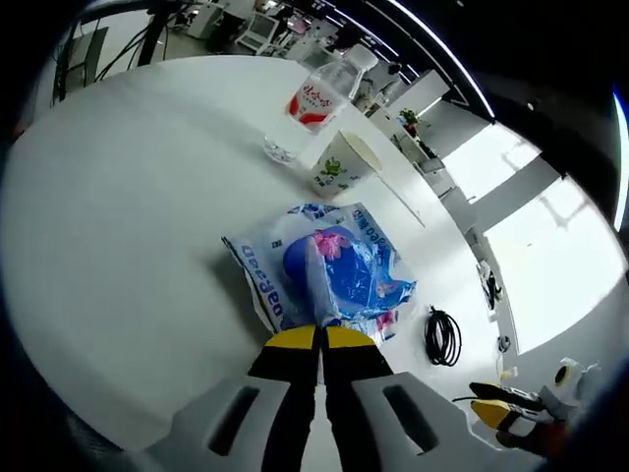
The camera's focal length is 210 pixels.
Compared with pixel (423, 125), is pixel (168, 221) closer to the camera?

yep

Compared with pixel (395, 135), is pixel (258, 229) closer to the camera?

yep

Compared with pixel (237, 258), is pixel (462, 162) closer to the camera?

nope

Range to pixel (327, 323), in meters?

0.11 meters

